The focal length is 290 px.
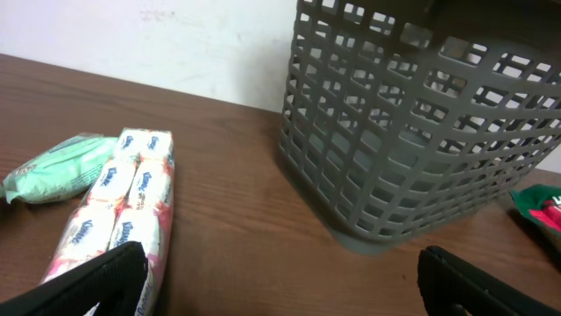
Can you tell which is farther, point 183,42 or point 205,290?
point 183,42

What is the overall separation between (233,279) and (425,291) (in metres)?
0.214

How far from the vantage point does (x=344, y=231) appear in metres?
0.343

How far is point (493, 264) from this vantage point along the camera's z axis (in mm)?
385

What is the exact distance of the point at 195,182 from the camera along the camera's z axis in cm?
37.3

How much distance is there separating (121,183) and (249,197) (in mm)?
164

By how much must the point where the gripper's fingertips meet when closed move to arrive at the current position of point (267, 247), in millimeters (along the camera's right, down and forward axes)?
(-15, 64, 218)

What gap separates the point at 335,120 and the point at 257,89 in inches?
13.55

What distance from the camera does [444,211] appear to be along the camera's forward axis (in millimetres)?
341

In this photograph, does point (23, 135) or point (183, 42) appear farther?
point (183, 42)

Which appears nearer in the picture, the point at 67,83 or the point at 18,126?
the point at 18,126

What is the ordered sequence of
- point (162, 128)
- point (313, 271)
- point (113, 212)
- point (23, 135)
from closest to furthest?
point (113, 212)
point (313, 271)
point (23, 135)
point (162, 128)

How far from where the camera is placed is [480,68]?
0.626 ft

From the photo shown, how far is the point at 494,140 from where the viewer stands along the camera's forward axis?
252 mm

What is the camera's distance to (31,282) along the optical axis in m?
0.223

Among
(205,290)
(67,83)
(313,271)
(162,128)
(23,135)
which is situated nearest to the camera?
(205,290)

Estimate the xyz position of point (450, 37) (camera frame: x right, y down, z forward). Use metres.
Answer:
(0.111, -0.080, 0.186)

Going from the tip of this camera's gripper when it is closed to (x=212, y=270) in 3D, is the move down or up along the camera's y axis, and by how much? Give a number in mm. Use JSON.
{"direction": "down", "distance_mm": 74}

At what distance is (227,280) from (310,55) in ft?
0.799

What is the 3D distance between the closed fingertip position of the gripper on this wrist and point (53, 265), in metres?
0.172

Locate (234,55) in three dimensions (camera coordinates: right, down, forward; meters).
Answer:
(-0.095, -0.203, 0.564)

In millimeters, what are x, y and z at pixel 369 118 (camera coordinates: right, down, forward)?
(79, -36, 259)

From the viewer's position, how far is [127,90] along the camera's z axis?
54.1 centimetres

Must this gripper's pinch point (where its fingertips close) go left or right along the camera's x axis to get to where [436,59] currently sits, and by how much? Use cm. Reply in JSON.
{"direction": "right", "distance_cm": 10.8}

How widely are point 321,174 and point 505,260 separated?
0.999 feet

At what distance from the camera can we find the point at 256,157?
0.458 meters

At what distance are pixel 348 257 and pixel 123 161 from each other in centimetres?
26.0
